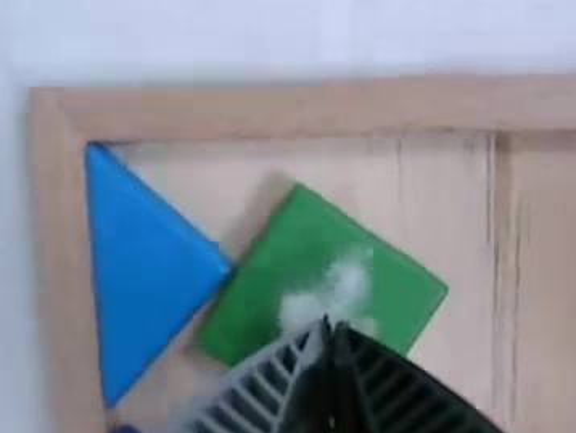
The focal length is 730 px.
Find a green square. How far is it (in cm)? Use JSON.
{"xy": [314, 263], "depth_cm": 13.2}
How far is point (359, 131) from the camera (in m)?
0.128
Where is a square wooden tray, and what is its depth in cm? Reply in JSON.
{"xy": [531, 187], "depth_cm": 13.3}
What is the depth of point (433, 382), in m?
0.111
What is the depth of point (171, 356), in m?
0.133
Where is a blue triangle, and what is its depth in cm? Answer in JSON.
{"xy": [160, 268], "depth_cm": 12.8}
